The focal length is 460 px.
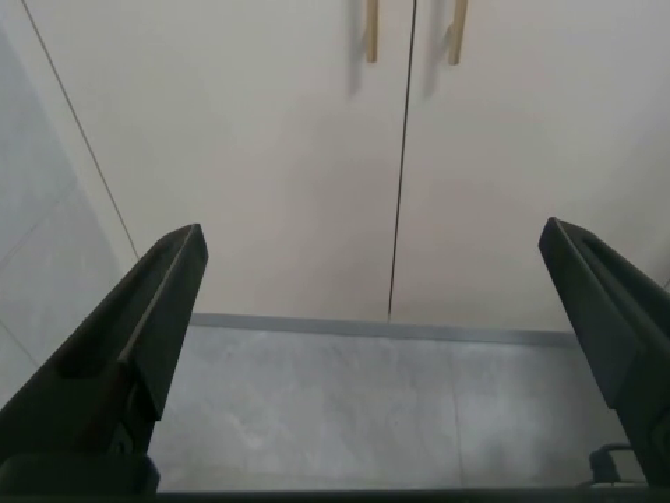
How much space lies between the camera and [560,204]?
21.78 inches

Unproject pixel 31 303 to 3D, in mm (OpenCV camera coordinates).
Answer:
(-360, 62, 528)

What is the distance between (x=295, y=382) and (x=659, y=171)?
0.619m

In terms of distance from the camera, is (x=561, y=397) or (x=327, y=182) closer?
(x=327, y=182)

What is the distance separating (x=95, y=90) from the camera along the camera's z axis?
51.1cm

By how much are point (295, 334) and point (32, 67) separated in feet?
1.888

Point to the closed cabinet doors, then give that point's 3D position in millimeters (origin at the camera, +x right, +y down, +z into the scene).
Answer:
(394, 140), at (67, -127, 518)

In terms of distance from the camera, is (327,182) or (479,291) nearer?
(327,182)

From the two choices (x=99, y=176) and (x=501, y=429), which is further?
(x=501, y=429)

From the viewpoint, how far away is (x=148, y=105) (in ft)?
1.700

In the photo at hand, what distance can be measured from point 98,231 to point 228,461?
0.401 m

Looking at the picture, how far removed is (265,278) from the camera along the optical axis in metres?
0.700

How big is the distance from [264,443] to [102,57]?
1.915 ft

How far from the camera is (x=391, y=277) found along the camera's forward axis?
2.222ft

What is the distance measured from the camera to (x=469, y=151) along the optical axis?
1.699 ft

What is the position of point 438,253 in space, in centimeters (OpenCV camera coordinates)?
(14.5, 0.4, 63.4)

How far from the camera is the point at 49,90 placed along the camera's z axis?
20.33 inches

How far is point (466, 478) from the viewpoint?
67.1cm
